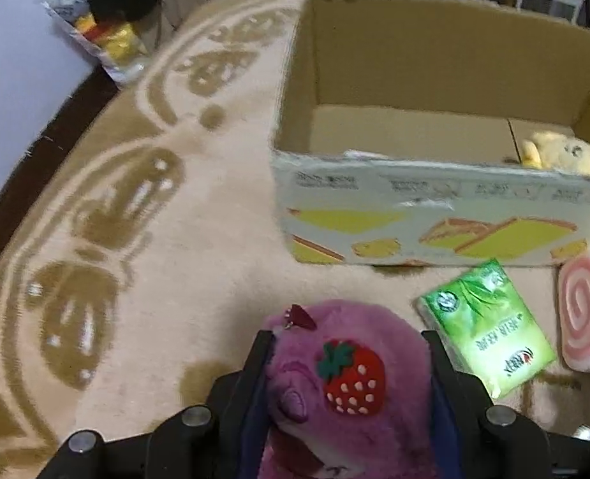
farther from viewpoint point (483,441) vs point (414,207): point (414,207)
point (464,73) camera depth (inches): 10.2
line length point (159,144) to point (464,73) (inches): 10.2
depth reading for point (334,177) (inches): 6.5
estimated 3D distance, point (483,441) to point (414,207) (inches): 5.1
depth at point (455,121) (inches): 11.7
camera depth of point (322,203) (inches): 7.2
